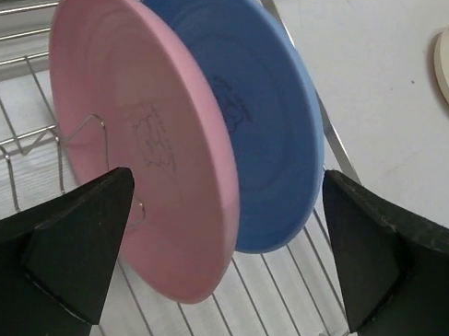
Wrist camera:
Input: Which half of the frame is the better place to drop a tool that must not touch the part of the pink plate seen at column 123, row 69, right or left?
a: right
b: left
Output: a
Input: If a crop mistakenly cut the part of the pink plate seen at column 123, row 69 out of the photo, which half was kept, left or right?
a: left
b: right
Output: b
